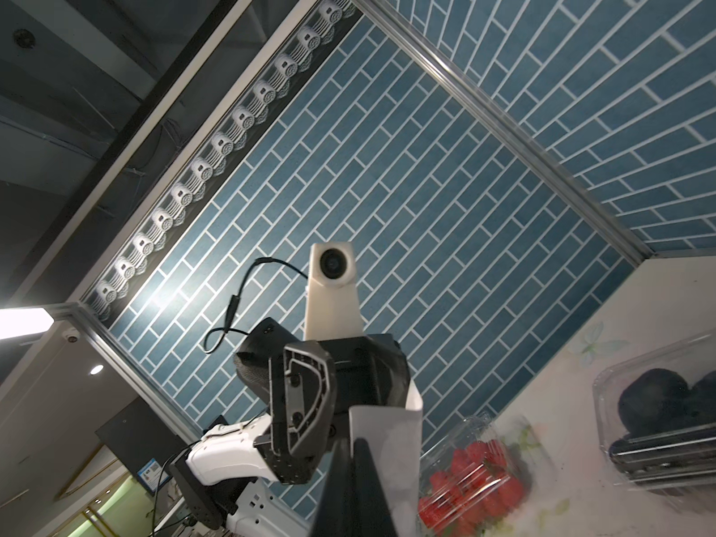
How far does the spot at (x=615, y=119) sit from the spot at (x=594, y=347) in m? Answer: 0.384 m
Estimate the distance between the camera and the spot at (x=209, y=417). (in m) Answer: 0.742 m
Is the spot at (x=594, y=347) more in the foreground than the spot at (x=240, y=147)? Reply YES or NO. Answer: YES
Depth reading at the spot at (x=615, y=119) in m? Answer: 0.535 m
